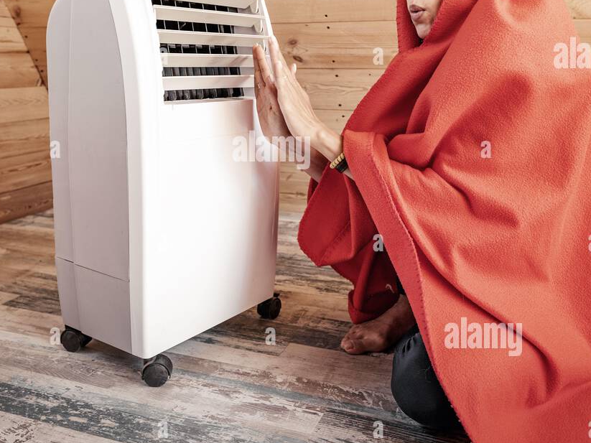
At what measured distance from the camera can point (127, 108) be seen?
1.17m

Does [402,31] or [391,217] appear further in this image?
[402,31]

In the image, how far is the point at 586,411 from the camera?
3.56ft

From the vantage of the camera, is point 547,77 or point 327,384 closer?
point 547,77

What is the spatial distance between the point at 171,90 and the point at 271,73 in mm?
219

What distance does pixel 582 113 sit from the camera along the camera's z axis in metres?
1.07

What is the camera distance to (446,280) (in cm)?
111

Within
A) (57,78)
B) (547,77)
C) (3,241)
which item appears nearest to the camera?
(547,77)

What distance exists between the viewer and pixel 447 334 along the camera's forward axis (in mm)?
1080

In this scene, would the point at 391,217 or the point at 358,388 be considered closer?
the point at 391,217

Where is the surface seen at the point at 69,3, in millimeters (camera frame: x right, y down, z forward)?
(-461, -444, 1242)

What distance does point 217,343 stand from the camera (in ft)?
5.06

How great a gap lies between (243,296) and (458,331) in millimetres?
597

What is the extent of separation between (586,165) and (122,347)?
3.23 ft

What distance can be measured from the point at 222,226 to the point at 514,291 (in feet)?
2.04

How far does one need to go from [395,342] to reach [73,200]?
2.66 ft

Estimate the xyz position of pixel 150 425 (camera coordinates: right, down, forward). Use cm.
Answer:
(-28, 38, 121)

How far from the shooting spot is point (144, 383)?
135cm

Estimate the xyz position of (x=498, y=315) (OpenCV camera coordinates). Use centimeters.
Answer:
(34, 16, 108)

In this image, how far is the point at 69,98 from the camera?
1298 mm

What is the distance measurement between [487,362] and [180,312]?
0.64m

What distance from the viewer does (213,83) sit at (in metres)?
1.31

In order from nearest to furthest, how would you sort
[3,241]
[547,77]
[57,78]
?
[547,77]
[57,78]
[3,241]
